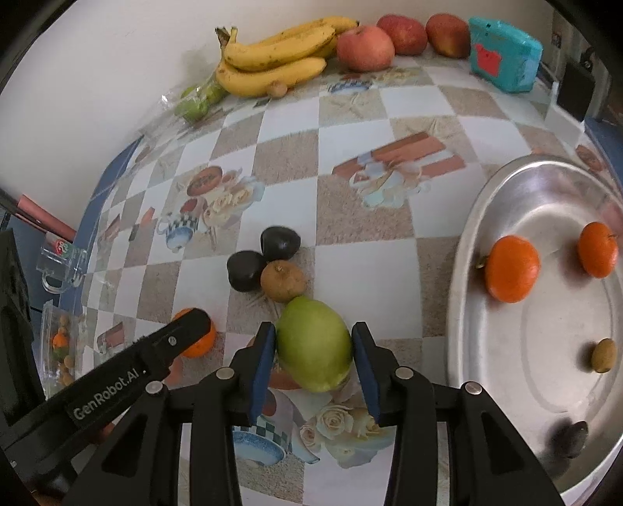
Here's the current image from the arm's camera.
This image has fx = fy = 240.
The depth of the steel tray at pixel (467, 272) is 0.09 meters.
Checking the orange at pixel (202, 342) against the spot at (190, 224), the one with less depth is the orange at pixel (202, 342).
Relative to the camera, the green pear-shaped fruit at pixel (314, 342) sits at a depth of 0.10 meters.
